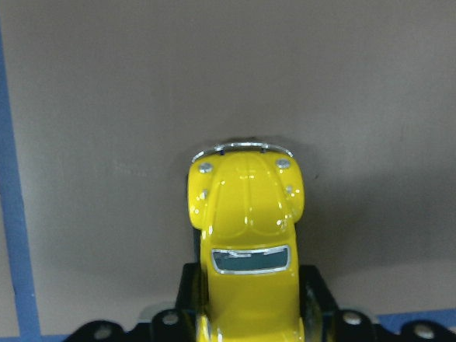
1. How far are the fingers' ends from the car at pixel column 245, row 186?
47 mm
